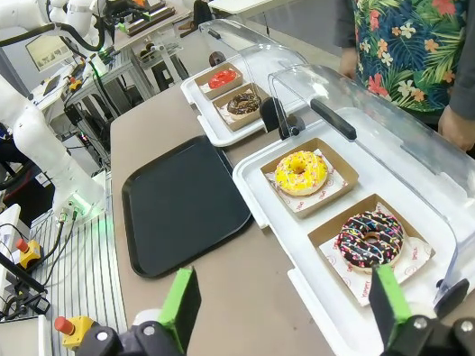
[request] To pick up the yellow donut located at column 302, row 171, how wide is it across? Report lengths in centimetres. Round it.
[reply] 9cm
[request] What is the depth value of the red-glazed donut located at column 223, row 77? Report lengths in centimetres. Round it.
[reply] 95cm
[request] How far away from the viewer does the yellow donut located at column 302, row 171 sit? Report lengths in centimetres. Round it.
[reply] 58cm
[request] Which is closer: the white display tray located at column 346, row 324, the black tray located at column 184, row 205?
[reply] the white display tray
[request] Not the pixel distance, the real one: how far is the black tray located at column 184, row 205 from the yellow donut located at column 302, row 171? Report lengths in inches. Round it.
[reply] 10in
